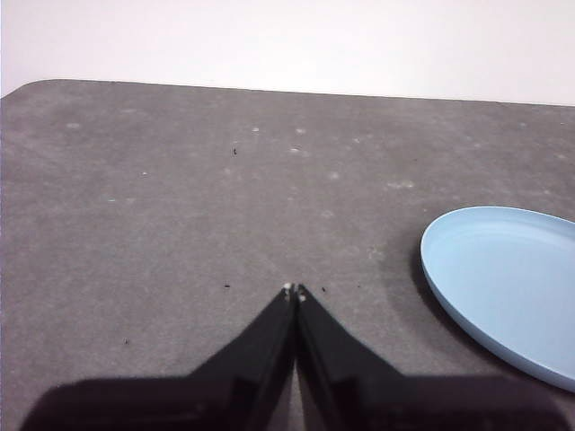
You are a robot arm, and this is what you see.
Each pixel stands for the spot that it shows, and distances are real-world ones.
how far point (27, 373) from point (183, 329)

That's roughly 8.8 centimetres.

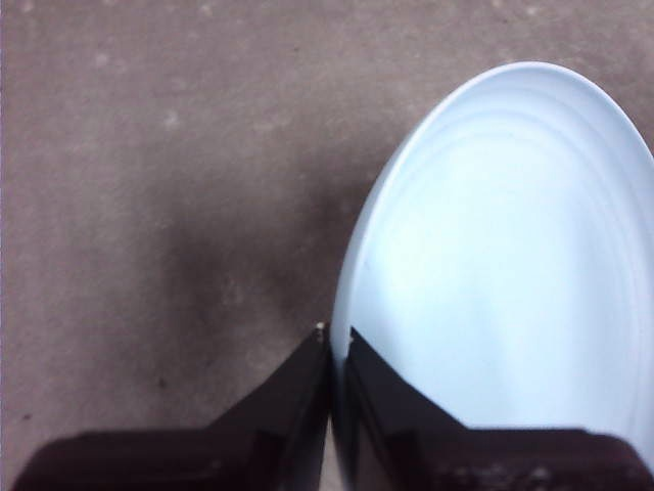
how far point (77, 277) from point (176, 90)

That's roughly 17.2 centimetres.

